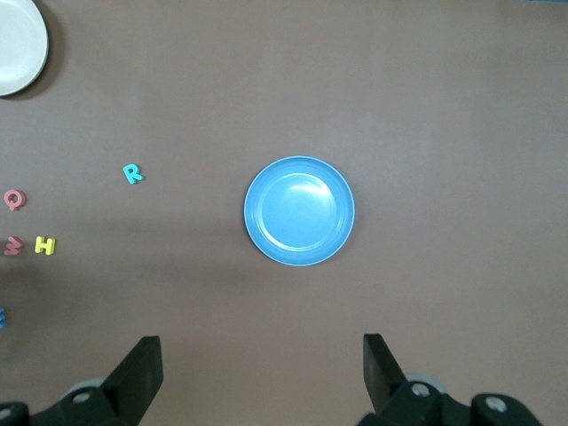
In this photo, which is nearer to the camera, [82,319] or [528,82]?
[528,82]

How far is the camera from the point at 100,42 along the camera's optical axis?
2.026 ft

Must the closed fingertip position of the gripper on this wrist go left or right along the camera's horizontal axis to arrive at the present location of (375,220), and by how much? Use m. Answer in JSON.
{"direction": "right", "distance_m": 0.177}

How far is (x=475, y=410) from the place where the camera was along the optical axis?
97mm

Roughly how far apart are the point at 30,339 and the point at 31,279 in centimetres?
11.9

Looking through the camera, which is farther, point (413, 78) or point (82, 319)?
point (82, 319)

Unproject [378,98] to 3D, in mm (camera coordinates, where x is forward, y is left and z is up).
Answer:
(618, -167, 209)

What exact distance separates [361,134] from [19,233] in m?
0.670

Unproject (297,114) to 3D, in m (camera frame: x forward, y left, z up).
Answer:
(0.622, -0.021, 0.182)

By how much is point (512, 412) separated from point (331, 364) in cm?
61.2

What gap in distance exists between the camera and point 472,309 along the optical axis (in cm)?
64.4

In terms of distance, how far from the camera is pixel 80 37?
0.617m

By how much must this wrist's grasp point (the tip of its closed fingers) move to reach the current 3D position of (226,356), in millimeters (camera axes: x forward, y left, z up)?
(494, 103, -213)

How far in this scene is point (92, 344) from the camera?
2.163ft

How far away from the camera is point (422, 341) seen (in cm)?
65.0

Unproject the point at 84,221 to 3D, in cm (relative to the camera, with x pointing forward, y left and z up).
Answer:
(64.2, 37.9, -1.3)

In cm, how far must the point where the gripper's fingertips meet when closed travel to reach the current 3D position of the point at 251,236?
45.8

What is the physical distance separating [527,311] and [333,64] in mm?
588

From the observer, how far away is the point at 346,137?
0.624 meters

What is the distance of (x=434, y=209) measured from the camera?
2.073 ft

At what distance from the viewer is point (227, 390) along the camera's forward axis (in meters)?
0.663

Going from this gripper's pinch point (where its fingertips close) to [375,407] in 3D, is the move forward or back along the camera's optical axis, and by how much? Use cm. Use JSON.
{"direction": "back", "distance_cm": 3.5}

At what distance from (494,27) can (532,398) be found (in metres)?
0.695

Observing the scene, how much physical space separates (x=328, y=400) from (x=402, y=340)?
0.185 meters
